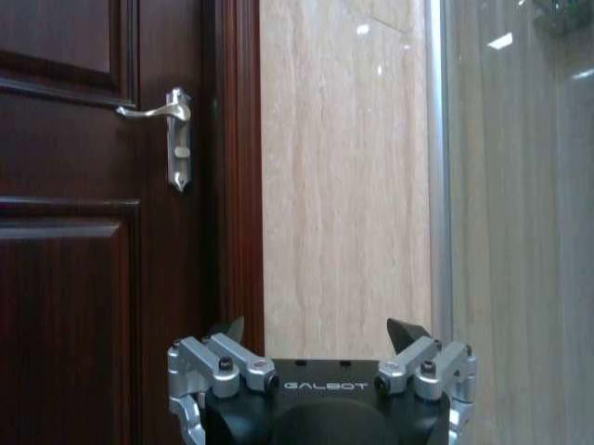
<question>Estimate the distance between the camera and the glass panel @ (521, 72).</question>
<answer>Approx. 1.088m</answer>
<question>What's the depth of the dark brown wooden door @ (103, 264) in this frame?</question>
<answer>Approx. 0.497m</answer>
